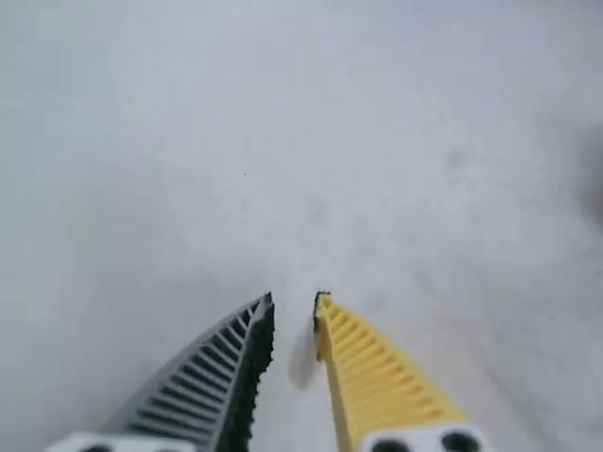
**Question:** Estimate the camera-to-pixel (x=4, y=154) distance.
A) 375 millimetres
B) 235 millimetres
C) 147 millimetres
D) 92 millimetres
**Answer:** B

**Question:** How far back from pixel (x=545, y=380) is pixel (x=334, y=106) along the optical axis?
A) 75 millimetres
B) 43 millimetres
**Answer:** A

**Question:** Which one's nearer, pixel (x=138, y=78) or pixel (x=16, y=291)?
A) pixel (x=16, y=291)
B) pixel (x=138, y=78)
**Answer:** A

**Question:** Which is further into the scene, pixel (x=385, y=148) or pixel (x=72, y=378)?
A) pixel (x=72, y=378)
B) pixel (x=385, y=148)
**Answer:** B

